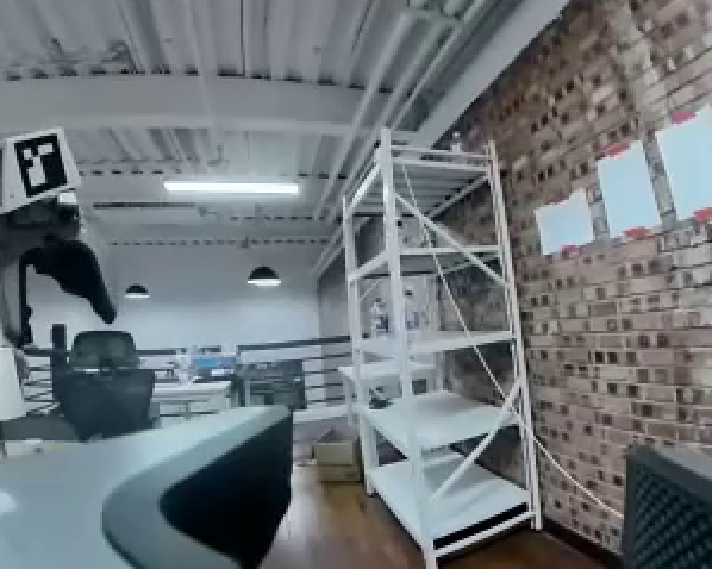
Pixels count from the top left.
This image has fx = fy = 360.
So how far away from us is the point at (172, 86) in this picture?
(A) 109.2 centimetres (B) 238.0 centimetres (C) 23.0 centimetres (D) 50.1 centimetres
B
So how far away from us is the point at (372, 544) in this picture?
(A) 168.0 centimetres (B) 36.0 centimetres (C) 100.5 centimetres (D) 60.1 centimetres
A
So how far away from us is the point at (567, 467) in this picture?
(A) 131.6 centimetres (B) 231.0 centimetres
A
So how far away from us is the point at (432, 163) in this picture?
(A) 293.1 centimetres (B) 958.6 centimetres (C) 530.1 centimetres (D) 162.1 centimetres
D
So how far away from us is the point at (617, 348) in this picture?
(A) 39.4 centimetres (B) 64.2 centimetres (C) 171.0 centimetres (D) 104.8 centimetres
D
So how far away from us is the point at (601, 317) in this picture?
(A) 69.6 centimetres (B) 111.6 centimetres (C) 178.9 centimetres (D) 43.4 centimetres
B
